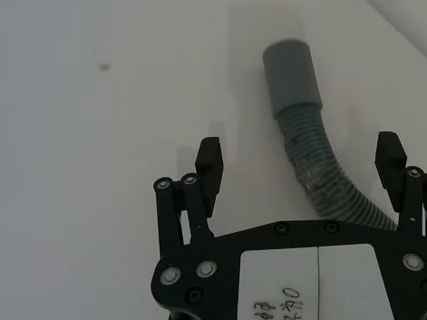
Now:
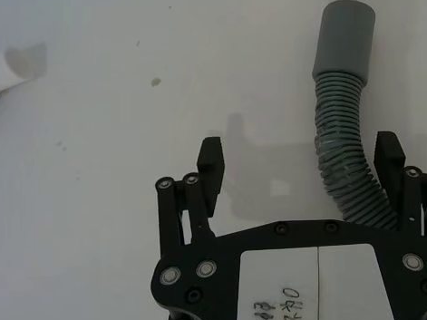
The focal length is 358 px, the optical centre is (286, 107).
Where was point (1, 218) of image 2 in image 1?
out of view
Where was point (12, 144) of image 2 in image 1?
out of view
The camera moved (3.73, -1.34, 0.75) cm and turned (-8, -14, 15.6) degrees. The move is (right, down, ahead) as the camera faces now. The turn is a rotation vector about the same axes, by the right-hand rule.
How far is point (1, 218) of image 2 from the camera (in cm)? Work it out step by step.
In image 1: out of view, so can't triangulate
Depth ≈ 22.0 cm
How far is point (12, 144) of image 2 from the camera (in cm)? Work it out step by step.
In image 1: out of view, so can't triangulate
Depth ≈ 23.2 cm
